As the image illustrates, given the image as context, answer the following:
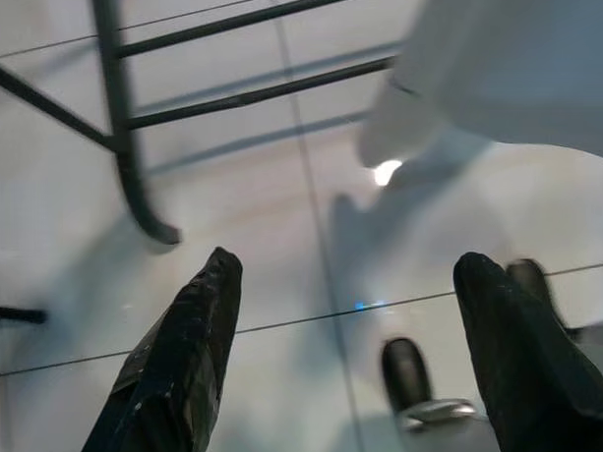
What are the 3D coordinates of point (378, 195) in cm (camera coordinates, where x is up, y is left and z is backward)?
(4.7, -11.7, -61.1)

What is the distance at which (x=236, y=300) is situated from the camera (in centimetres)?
9.9

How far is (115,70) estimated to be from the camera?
1.546 ft

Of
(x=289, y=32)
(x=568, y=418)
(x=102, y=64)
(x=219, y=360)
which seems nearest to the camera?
(x=568, y=418)

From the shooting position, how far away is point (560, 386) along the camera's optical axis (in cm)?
6.2

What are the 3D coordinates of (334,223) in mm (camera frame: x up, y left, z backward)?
(4, -51, -608)

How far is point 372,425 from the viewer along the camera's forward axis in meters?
0.567

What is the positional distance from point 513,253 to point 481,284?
56.4 centimetres

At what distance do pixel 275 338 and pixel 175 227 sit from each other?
232mm

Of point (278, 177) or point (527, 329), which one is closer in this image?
point (527, 329)

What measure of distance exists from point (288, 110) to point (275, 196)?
143 mm

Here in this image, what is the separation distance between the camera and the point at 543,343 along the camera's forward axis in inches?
2.72

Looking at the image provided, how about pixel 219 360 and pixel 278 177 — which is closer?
pixel 219 360

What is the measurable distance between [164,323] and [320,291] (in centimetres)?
53.0

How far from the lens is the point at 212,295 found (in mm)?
82

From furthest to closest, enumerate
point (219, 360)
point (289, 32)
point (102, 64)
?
point (289, 32)
point (102, 64)
point (219, 360)

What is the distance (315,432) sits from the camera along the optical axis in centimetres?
56.9

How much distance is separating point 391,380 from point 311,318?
0.142 m

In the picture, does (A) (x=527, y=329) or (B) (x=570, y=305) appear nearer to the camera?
(A) (x=527, y=329)

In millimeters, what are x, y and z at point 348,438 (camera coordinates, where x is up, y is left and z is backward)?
(-304, -67, -565)

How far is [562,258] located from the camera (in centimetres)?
57.7

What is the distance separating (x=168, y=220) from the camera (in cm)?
62.8

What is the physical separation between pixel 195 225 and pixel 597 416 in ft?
1.968
